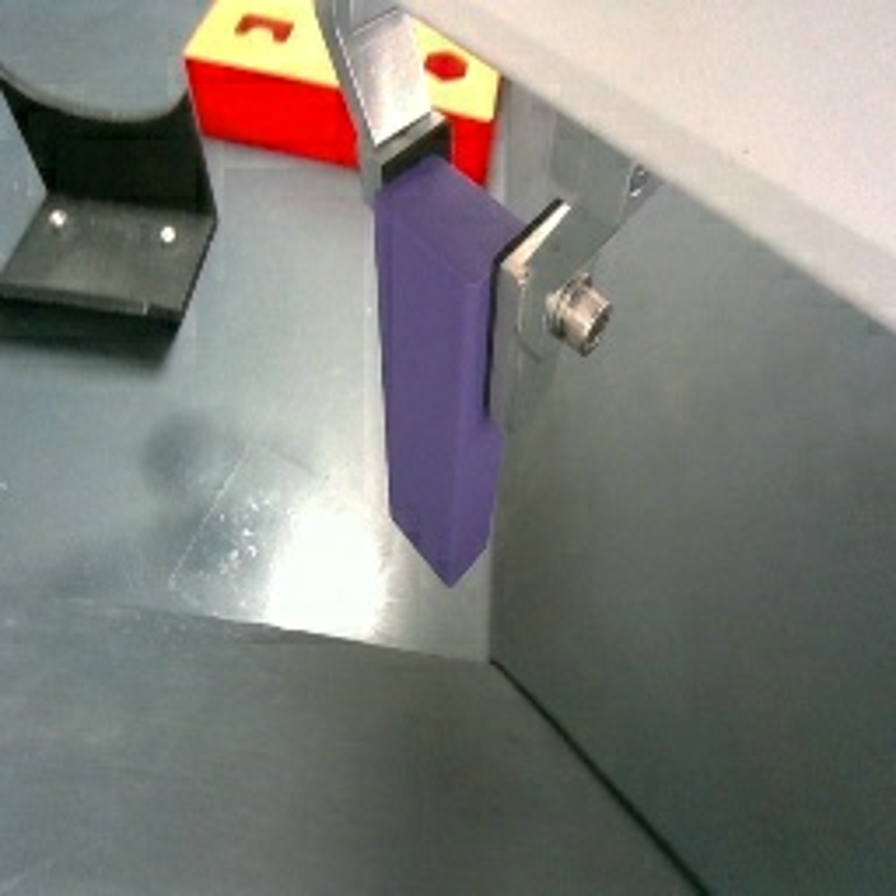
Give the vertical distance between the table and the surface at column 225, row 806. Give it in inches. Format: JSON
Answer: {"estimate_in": 3.0}
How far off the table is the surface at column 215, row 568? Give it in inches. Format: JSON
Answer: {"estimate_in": 0.0}
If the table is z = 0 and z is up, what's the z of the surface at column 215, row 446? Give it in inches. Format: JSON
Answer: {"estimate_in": 0.0}
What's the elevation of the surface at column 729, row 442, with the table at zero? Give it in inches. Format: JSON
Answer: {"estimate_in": 3.9}
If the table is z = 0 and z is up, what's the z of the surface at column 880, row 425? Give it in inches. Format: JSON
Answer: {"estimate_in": 5.2}
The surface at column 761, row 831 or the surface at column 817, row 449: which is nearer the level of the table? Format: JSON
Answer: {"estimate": "surface at column 761, row 831"}
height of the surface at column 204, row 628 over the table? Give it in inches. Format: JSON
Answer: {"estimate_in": 0.7}
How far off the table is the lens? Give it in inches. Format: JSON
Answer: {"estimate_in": 10.3}
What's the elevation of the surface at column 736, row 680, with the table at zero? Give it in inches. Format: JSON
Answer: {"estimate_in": 3.6}
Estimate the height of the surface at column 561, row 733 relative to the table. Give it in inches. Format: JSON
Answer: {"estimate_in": 1.5}
